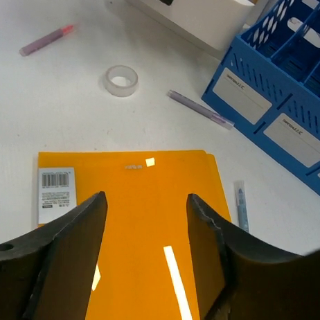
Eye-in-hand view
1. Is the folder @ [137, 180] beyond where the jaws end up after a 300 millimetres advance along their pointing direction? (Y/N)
N
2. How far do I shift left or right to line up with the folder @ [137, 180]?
2.1 centimetres to the left or so.
